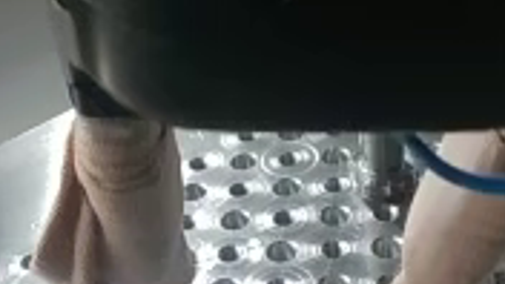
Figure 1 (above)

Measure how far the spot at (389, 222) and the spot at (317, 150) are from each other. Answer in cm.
Around 4.0 centimeters.
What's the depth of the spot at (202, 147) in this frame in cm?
Around 27.9 centimeters.
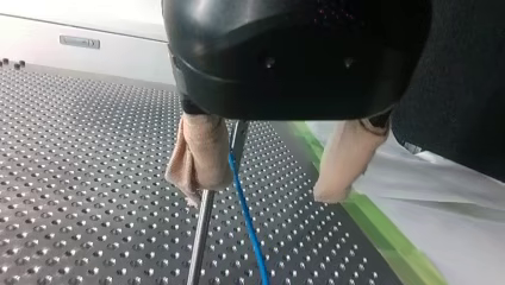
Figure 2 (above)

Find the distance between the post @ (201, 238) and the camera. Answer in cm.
Around 23.7 centimeters.
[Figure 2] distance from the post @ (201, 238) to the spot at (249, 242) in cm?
Around 11.1 centimeters.
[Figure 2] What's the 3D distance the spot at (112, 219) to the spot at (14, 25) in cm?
Around 107.6 centimeters.
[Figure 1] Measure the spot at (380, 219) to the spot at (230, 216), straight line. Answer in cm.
Around 4.2 centimeters.
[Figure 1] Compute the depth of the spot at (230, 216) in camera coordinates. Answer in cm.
Around 24.9 centimeters.
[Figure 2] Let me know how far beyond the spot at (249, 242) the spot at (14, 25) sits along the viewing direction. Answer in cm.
Around 75.8 centimeters.
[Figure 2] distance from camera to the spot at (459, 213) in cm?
Around 50.3 centimeters.
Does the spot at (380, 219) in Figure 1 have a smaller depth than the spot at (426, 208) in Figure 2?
Yes.
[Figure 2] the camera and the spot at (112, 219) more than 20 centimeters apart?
Yes.
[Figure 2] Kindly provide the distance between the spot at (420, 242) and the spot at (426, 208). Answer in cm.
Around 10.8 centimeters.
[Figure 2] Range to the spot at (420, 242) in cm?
Around 40.4 centimeters.
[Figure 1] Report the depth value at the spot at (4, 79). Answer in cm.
Around 185.0 centimeters.
